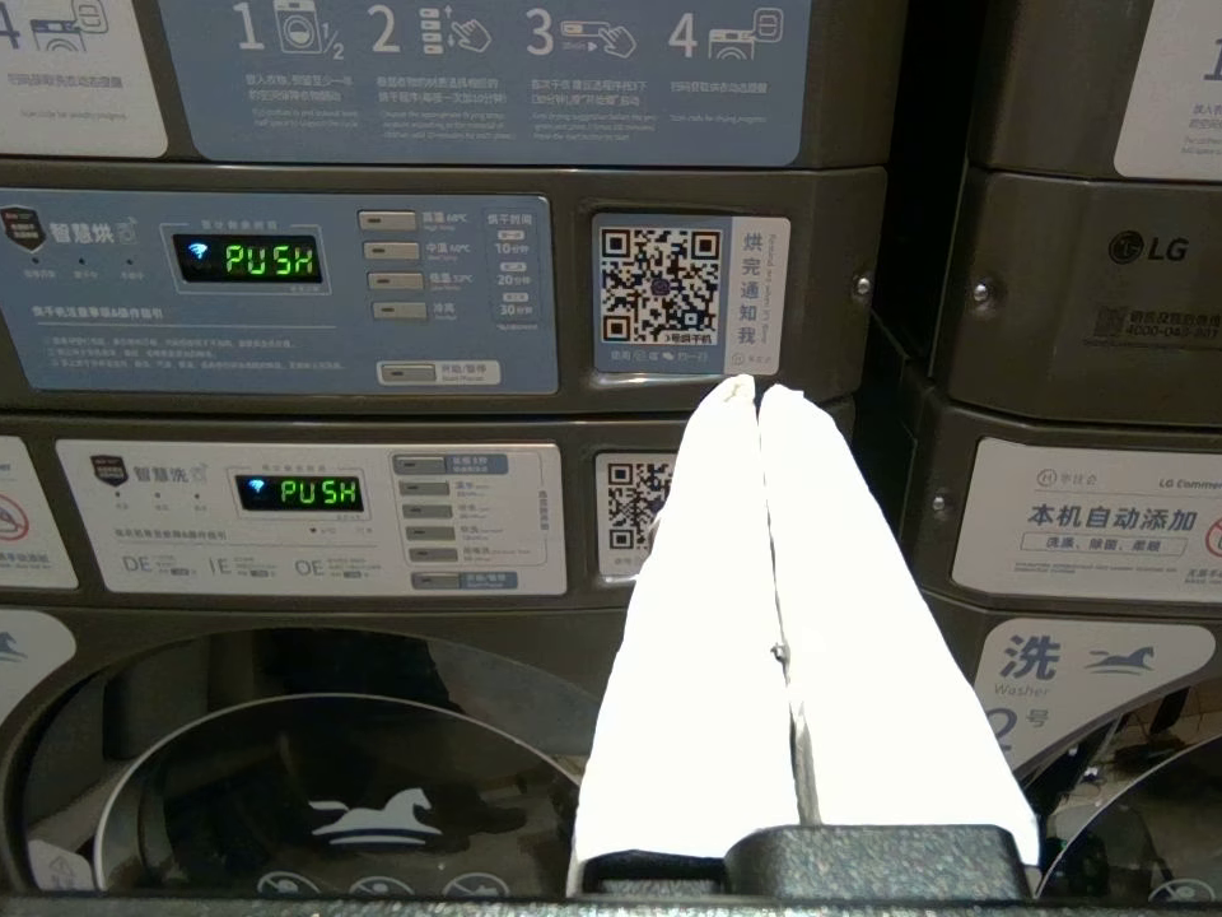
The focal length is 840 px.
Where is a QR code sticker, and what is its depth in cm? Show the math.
Position in the image: (660, 263)
Edge pixels: (601, 285), (722, 285)
Size in the image = 722 − 601 = 121 px
Real size ≈ 6.3 cm
Distance from the camera = focal length × real size / size in the image = 840 × 6.3 / 121 = 43.7 cm
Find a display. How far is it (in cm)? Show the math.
Position in the image: (218, 259)
Edge pixels: (177, 257), (318, 259)
Size in the image = √((318 − 177)² + (259 − 257)²) = 141 px
Real size ≈ 7.0 cm
Distance from the camera = focal length × real size / size in the image = 840 × 7.0 / 141 = 41.7 cm
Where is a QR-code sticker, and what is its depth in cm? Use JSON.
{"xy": [632, 475], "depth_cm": 48.8}
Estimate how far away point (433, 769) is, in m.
0.620
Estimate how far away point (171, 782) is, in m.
0.622
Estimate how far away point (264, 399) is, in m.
0.450
